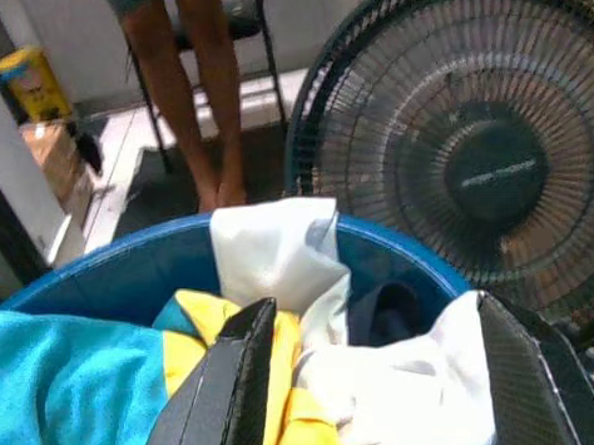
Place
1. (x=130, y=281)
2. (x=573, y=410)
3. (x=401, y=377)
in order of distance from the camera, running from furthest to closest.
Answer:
1. (x=130, y=281)
2. (x=401, y=377)
3. (x=573, y=410)

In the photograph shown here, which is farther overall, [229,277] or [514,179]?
[514,179]

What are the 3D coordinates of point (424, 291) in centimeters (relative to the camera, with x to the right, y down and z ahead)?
(7.1, 3.9, 28.4)

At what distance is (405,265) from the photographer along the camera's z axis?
292mm

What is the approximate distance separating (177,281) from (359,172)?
172 millimetres

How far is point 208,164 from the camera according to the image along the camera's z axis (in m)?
1.391

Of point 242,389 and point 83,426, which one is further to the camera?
point 83,426

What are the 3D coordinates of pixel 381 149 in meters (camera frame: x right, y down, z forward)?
(0.070, -0.059, 0.425)

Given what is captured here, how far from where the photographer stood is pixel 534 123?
0.407 meters

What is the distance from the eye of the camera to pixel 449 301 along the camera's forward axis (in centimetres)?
26.3

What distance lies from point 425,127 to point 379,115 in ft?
0.127

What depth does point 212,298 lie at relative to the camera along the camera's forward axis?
340 mm

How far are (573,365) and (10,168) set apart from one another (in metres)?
1.238

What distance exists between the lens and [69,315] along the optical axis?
0.327 m

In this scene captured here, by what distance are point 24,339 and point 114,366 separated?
0.053 meters

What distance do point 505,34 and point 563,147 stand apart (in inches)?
3.96

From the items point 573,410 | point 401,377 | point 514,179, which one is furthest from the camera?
point 514,179

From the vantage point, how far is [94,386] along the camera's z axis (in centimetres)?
30.2

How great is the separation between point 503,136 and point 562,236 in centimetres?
10.1

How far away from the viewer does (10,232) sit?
106.6 cm

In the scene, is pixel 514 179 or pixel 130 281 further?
pixel 514 179

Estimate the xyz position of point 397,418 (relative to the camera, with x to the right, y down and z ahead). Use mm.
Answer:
(47, 91, 234)

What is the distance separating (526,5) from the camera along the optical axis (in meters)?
0.401
